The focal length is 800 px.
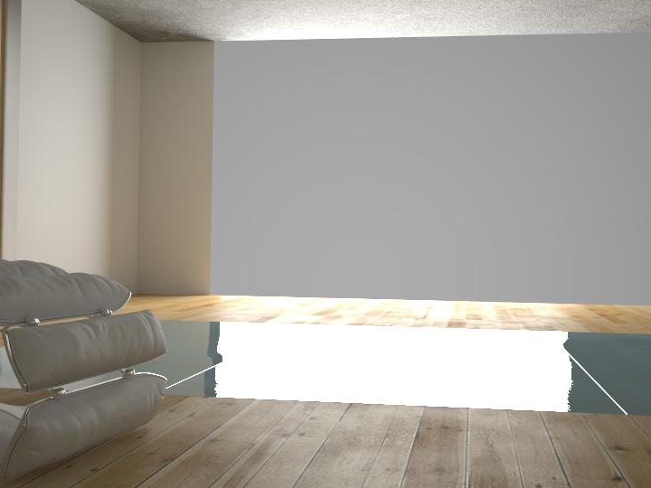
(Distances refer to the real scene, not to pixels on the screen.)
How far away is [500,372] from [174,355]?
137cm

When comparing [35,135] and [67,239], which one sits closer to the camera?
[35,135]

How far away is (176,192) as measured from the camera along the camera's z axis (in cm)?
782

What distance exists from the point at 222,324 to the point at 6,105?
8.05ft

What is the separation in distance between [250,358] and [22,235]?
3.17 meters

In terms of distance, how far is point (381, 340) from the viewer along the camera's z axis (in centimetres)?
410

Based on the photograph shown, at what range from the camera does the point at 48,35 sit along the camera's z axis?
6195mm

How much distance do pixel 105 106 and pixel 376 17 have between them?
2.51 meters

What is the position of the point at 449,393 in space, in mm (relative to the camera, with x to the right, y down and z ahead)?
(405, 487, 2596)

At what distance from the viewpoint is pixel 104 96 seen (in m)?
7.14

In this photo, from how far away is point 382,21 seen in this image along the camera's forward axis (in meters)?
6.95

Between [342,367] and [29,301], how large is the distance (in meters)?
1.62

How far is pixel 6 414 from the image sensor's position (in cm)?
194

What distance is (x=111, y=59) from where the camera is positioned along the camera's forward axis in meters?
7.27

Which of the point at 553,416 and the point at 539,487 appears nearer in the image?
the point at 539,487

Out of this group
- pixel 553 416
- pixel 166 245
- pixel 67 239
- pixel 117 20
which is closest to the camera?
pixel 553 416

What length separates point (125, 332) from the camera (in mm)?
1880

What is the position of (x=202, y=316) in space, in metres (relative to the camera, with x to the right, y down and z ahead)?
(-0.82, 0.48, 5.36)

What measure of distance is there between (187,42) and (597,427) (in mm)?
6540

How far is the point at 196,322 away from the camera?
4.97 metres

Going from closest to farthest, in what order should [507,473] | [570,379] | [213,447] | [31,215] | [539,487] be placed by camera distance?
[539,487] → [507,473] → [213,447] → [570,379] → [31,215]

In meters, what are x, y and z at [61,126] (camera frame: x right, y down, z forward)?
(-2.08, -0.92, 6.42)

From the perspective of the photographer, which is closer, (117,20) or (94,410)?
(94,410)
